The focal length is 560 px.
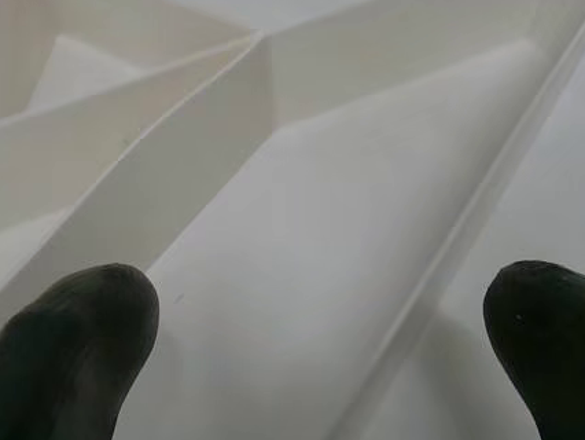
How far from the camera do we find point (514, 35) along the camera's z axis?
0.168 m

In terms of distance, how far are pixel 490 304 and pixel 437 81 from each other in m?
0.092

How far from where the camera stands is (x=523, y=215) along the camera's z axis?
137mm

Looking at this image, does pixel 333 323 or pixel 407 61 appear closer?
pixel 333 323

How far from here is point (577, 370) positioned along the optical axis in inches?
3.03

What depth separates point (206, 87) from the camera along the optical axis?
0.135 meters

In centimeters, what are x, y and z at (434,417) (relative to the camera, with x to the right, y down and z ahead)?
(2.8, 3.9, 11.0)

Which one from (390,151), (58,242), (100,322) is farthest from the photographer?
(390,151)

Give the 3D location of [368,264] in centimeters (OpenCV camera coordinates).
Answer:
(1.8, 1.1, 13.5)

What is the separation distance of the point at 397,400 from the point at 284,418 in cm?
2.3

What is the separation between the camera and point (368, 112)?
164 millimetres

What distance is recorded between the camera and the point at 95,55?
18.8cm

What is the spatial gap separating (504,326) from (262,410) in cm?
5.2

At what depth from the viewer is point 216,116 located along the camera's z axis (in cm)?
13.7

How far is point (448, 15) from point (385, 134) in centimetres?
3.7

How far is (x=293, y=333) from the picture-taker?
0.414 ft

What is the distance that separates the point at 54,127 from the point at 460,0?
0.112m

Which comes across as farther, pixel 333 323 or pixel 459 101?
pixel 459 101

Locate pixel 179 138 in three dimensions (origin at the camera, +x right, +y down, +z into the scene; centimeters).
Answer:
(-2.7, -1.9, 13.1)

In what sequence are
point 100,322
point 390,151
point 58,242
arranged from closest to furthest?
point 100,322
point 58,242
point 390,151

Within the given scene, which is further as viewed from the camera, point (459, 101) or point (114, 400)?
point (459, 101)

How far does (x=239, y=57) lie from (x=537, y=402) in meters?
0.103

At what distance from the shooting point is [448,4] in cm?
15.6
